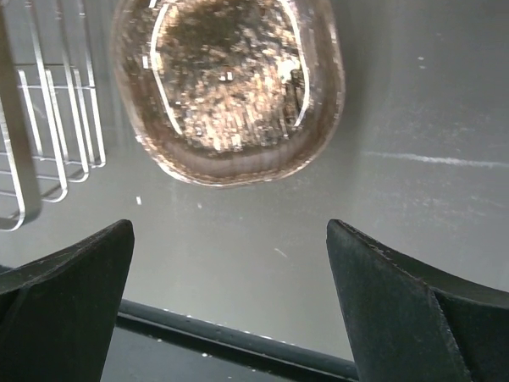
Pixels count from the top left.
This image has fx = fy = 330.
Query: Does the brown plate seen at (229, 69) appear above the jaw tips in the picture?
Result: Yes.
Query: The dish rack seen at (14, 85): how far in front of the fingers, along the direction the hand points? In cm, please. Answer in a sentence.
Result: Along where the gripper points, the separation between its tips and the dish rack seen at (14, 85) is 7.2 centimeters.
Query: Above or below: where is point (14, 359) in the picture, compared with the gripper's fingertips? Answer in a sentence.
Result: Point (14, 359) appears below the gripper's fingertips in the picture.
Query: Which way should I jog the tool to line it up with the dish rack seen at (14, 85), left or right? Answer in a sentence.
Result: The dish rack seen at (14, 85) is positioned to the gripper's left.
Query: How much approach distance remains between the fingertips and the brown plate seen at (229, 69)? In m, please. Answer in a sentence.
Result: For the fingertips to be even with the brown plate seen at (229, 69), the arm must advance 0.113 meters.
